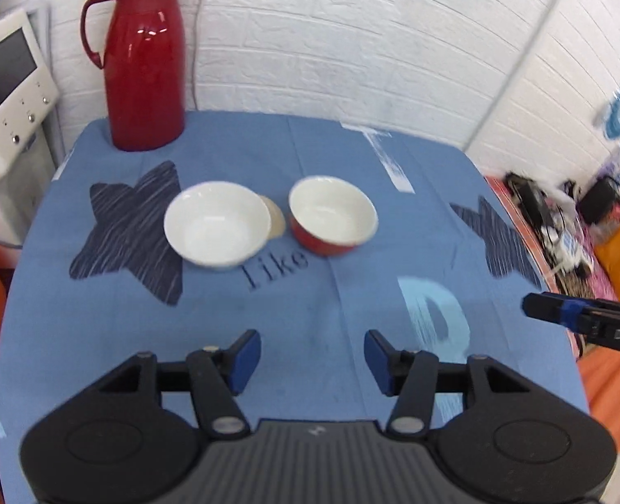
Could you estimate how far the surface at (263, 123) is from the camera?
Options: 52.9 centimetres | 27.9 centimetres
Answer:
52.9 centimetres
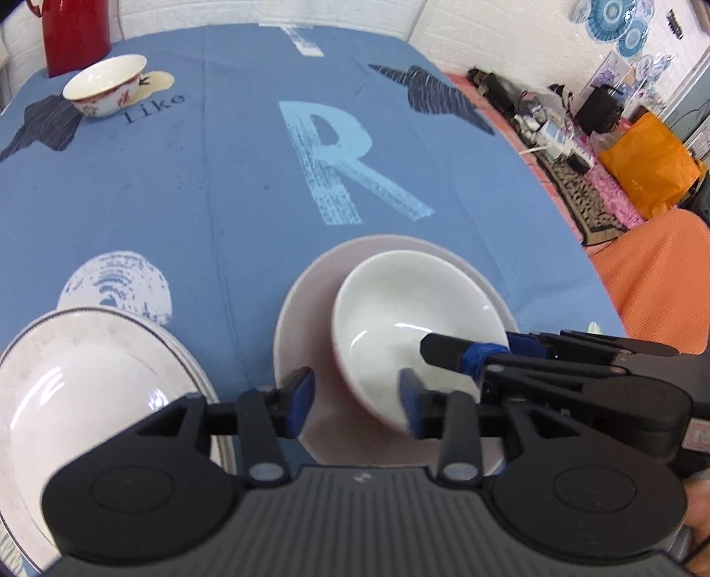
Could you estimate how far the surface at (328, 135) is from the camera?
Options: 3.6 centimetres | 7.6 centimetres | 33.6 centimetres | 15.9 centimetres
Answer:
33.6 centimetres
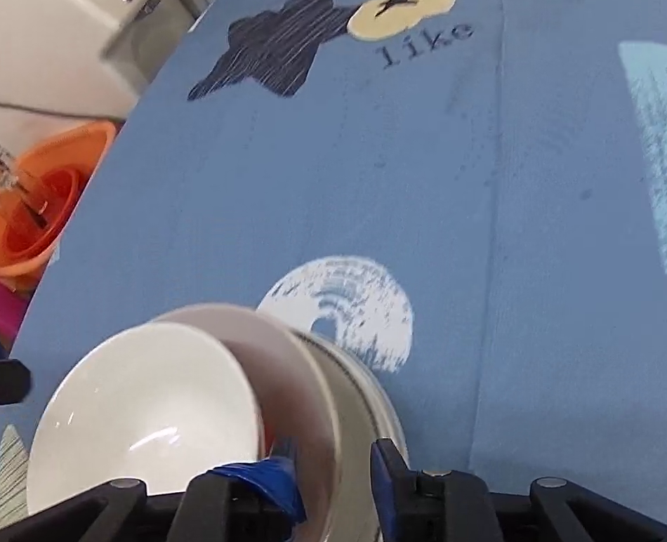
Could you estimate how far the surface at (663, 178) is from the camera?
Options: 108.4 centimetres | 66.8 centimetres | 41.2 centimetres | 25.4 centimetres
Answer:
25.4 centimetres
